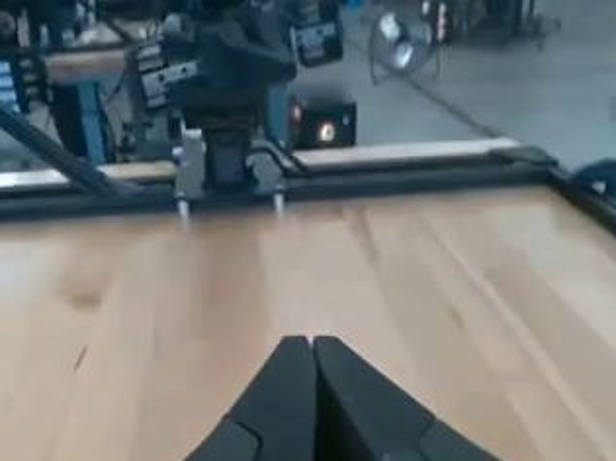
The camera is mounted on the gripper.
Operator: camera distance: the surface at (583, 79) less than the surface at (92, 379)?
Robot: no
Operator: camera distance: the surface at (360, 342) less than the surface at (427, 129)?
Robot: yes
Operator: camera distance: the surface at (439, 114) less than the surface at (501, 170)?
Robot: no
